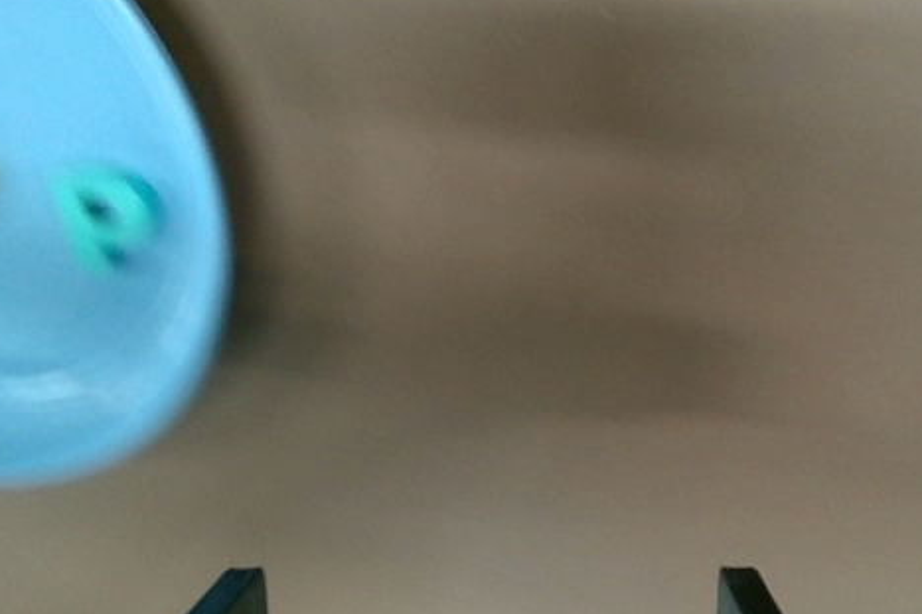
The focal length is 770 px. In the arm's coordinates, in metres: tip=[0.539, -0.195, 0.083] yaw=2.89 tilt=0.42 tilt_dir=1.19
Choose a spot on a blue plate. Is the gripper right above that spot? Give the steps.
Blue plate: pixel (52, 360)
Spot straight below the gripper: (524, 352)
Gap right in the image ≈ -0.149 m
Gap up in the image ≈ 0.002 m
Image right, in the arm's axes = (cos(yaw), sin(yaw)) = (cos(2.89), sin(2.89)) = (-0.969, 0.249)
Image up, in the arm's axes = (-sin(yaw), cos(yaw)) = (-0.249, -0.969)
Move = gap right * image right + gap up * image up = -0.149 * (-0.969, 0.249) + 0.002 * (-0.249, -0.969) = (0.144, -0.039) m
Target = tip + move = (0.539, -0.195) + (0.144, -0.039) = (0.683, -0.234) m
Length of the move = sqrt(0.144^2 + (-0.039)^2) = 0.149 m
Lined up (within 0.02 m)? 0.149 >= 0.02, so no
